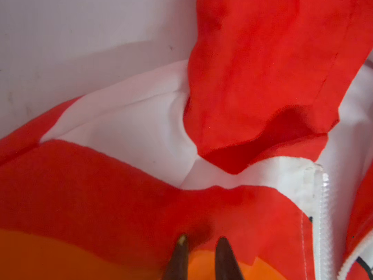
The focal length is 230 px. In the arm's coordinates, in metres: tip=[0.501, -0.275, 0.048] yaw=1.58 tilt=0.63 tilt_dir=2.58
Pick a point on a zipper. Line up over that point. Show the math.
Zipper: at (323, 238)
Going straight down, the gripper lands at: (189, 237)
Error right in the image ≈ 0.091 m
Error up in the image ≈ -0.017 m
Image right, in the arm's axes = (cos(yaw), sin(yaw)) = (cos(1.58), sin(1.58)) = (-0.009, 1.000)
Image up, in the arm's axes = (-sin(yaw), cos(yaw)) = (-1.000, -0.009)
Move = error right · image right + error up · image up = 0.091 · (-0.009, 1.000) + (-0.017) · (-1.000, -0.009) = (0.016, 0.091) m
Target = tip + move = (0.501, -0.275) + (0.016, 0.091) = (0.517, -0.184) m
Distance to move = √(0.016² + 0.091²) = 0.092 m
Lined up already (within 0.02 m)? 0.092 ≥ 0.02, so no
